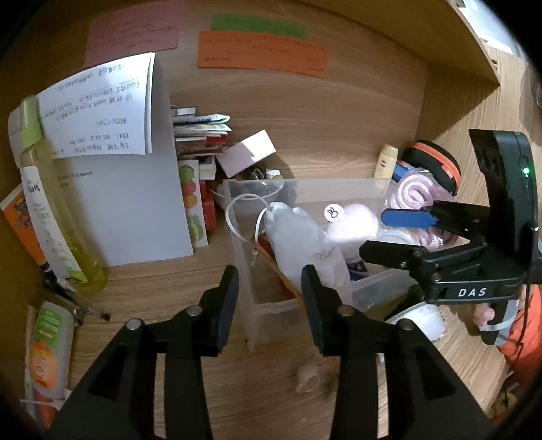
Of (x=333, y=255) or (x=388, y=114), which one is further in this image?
(x=388, y=114)

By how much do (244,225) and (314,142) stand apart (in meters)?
0.207

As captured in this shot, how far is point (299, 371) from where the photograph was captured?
13.8 cm

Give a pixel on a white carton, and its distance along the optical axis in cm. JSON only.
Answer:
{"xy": [247, 152], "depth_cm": 25.1}

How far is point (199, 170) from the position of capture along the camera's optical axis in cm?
20.8

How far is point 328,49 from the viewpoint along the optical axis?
25.4 centimetres

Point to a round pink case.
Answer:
(354, 225)

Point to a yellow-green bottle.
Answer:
(58, 216)

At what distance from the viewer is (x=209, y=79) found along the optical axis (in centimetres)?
23.6

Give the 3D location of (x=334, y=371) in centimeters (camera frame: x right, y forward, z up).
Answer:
(5.4, 13.6, -13.0)

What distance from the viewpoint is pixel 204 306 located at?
0.083 m

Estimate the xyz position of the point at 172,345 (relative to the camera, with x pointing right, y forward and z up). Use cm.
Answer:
(-3.5, 5.8, -4.5)

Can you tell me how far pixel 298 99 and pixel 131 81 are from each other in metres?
0.273

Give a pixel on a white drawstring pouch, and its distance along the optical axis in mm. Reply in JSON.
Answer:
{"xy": [298, 237], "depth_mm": 155}

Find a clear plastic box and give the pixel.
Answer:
(339, 182)

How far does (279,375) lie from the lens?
13.4 cm

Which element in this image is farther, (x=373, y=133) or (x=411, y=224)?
(x=373, y=133)

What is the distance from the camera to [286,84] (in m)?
0.277

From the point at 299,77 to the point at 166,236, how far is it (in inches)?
11.89

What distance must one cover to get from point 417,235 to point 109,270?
37.8 cm

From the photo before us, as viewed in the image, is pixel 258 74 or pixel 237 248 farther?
pixel 258 74

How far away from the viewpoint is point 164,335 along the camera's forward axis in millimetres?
68
